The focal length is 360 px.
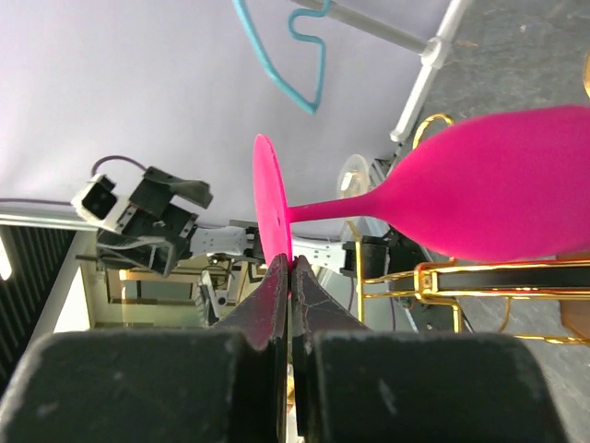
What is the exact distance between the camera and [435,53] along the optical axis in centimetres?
68.8

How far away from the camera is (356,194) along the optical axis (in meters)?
0.378

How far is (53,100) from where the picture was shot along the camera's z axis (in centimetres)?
70.4

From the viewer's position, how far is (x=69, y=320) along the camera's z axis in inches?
154.08

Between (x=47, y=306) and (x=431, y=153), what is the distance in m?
4.542

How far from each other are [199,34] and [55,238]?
13.359 feet

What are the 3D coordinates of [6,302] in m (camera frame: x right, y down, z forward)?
(-2.559, 0.706, 3.165)

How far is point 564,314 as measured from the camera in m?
0.424

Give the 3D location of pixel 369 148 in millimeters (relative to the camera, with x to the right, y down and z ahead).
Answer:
(185, -186, 897)

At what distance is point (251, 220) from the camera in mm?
1001

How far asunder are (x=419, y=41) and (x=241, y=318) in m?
0.758

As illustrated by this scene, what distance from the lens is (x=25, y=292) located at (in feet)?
11.140

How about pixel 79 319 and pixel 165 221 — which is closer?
pixel 165 221

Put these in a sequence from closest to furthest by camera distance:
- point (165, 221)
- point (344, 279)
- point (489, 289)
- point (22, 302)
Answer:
1. point (489, 289)
2. point (165, 221)
3. point (344, 279)
4. point (22, 302)

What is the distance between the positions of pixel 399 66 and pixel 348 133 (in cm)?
18.0

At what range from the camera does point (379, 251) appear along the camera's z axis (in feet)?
2.150

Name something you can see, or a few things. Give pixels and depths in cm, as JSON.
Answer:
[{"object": "bowl", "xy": [502, 189], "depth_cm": 14.8}]

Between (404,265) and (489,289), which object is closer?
(489,289)
